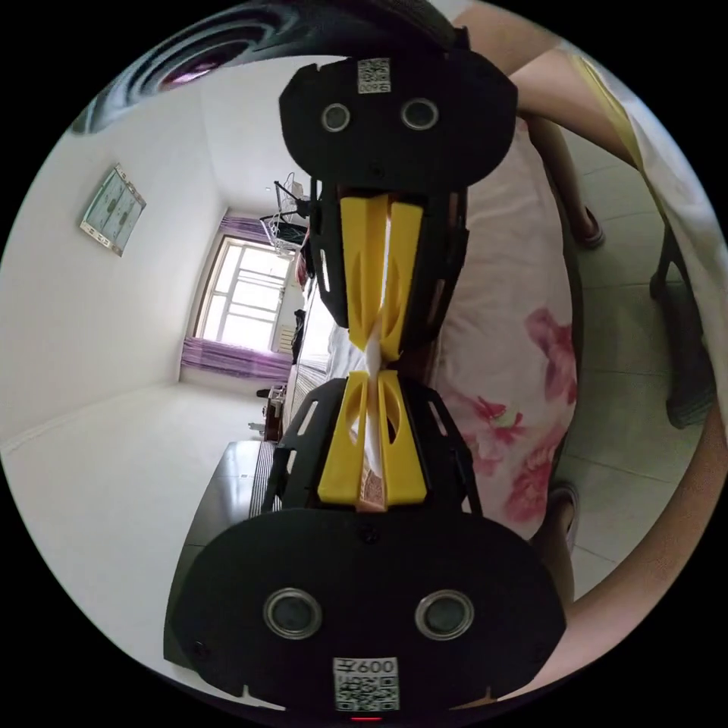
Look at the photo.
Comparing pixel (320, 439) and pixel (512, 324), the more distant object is pixel (512, 324).
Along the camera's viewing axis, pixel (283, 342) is 14.7 ft out.
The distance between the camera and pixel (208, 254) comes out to 11.5 ft.
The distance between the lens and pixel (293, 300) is 14.5 ft.
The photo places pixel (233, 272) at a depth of 12.9 ft.
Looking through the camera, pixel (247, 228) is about 12.1 ft away.
